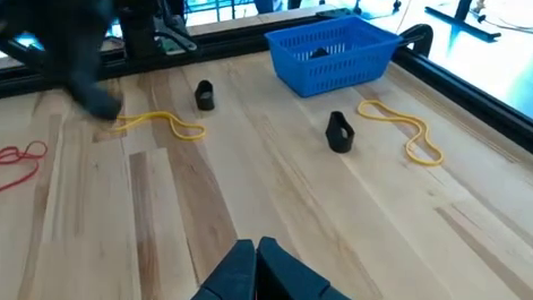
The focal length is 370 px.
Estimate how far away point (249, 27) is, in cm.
65.8
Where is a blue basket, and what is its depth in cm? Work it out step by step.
Position in the image: (350, 51)
Opposite edges: (274, 67), (400, 41)
Apparent size = sqrt((400 - 274)^2 + (67 - 41)^2) = 129 px
Real size: about 16.4 cm
Depth = focal length * real size / apparent size = 370 * 16.4 / 129 = 47.0 cm
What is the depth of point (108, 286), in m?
0.297
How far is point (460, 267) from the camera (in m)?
0.284
